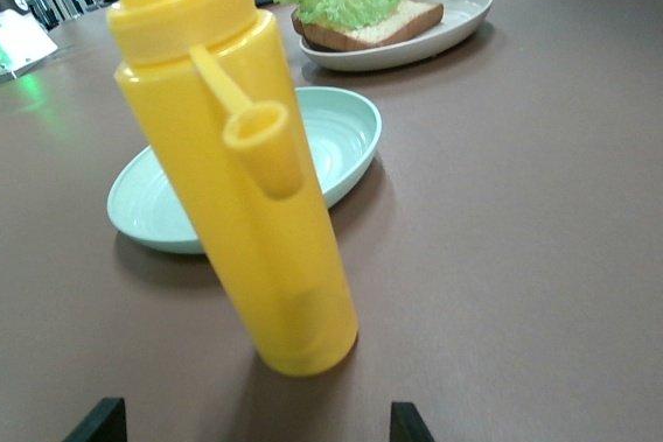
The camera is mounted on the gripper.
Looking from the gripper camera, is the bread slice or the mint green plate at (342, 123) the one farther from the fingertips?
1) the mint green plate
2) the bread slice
2
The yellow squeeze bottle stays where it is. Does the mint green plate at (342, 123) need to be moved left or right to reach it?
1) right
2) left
2
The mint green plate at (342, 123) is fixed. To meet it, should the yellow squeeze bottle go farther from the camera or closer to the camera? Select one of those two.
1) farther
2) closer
1
